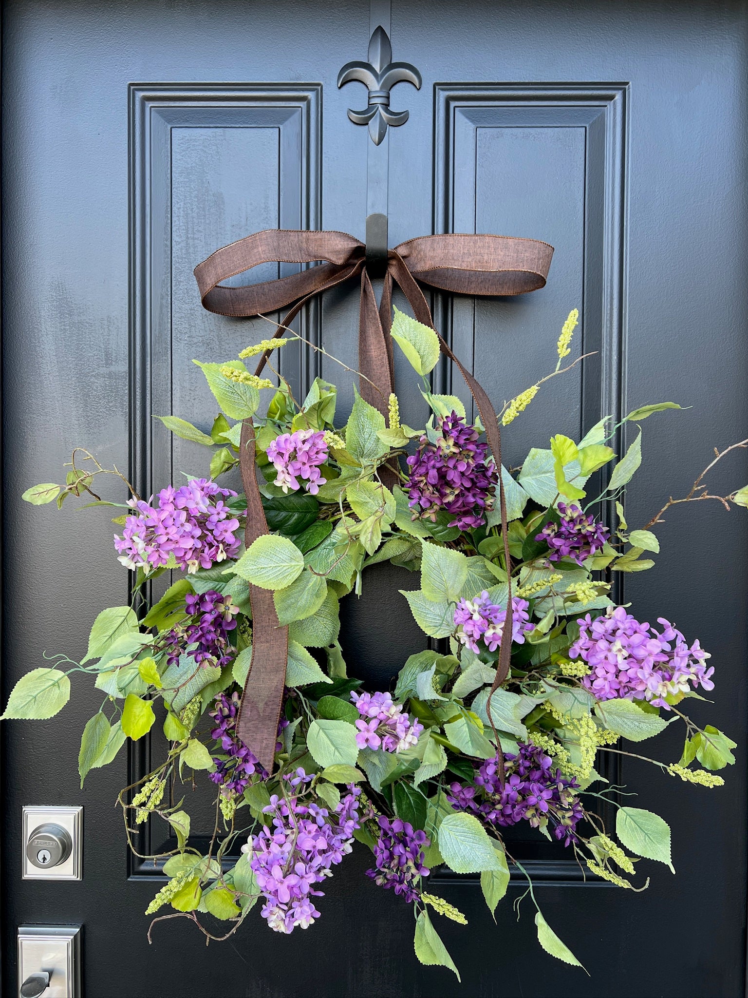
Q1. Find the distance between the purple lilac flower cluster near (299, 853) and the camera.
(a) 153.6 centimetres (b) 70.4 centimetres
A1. b

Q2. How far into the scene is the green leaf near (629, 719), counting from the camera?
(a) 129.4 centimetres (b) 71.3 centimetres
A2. b

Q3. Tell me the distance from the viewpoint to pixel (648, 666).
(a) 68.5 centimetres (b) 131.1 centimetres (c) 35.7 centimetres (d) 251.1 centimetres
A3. a

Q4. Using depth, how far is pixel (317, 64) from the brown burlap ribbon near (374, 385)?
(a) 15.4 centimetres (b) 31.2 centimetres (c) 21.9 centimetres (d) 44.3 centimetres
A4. d

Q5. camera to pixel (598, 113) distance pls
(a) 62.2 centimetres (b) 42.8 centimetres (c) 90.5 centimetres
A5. c

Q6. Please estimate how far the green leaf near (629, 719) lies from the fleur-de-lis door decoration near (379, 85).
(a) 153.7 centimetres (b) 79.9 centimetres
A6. b

